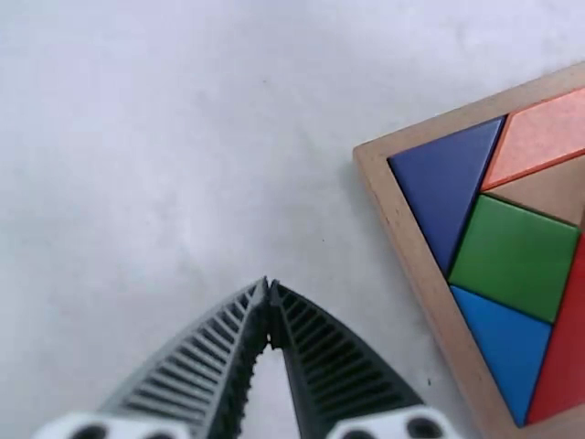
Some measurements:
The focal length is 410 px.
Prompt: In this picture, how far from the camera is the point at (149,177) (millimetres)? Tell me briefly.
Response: The camera is separated from the point at (149,177) by 170 mm.

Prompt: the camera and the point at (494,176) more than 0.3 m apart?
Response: No

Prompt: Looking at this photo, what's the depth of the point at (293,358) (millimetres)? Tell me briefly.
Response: The point at (293,358) is at a depth of 101 mm.

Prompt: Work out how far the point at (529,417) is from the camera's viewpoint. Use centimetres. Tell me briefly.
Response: The estimated depth of the point at (529,417) from the camera is 13.3 cm.

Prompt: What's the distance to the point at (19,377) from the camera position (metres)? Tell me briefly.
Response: Looking through the camera, the point at (19,377) is about 0.159 m away.

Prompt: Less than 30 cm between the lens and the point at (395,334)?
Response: Yes

